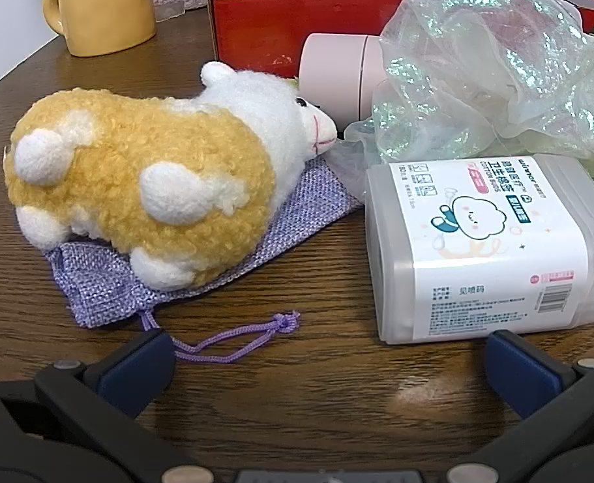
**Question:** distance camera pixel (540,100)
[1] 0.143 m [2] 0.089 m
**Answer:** [1] 0.143 m

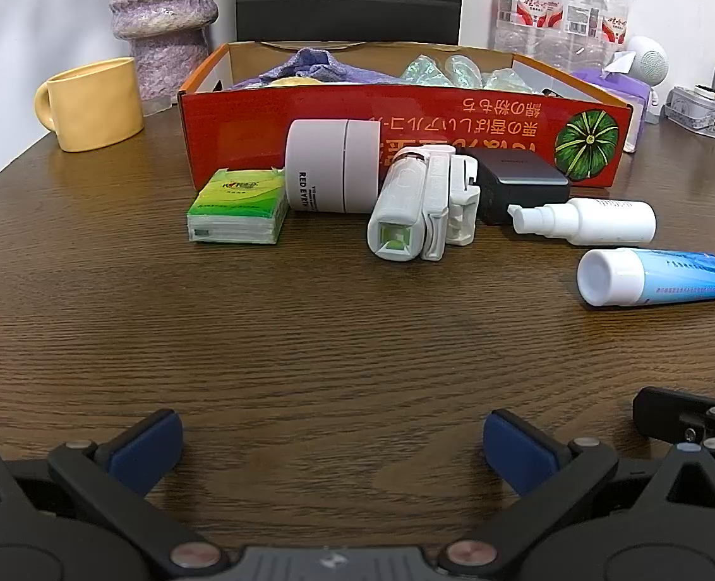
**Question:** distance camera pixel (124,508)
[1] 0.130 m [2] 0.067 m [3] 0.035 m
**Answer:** [2] 0.067 m

